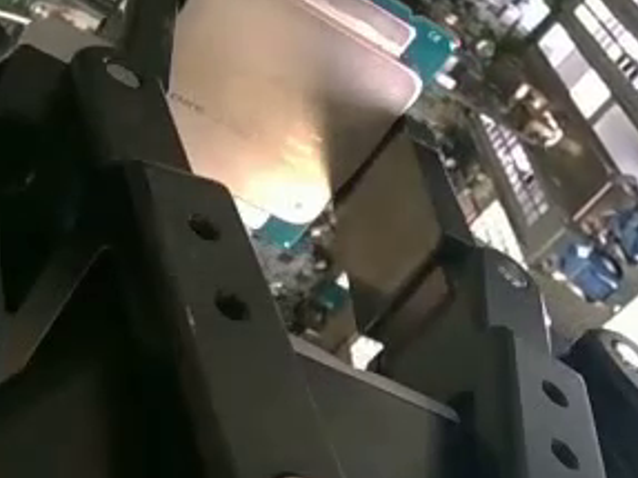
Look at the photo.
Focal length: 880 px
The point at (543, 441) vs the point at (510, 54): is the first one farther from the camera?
nope
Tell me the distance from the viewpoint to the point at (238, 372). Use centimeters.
7.4 centimeters
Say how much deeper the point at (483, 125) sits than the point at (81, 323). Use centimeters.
31.5 centimeters
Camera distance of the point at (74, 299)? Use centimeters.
8.8 centimeters
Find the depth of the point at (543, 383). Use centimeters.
9.7 centimeters
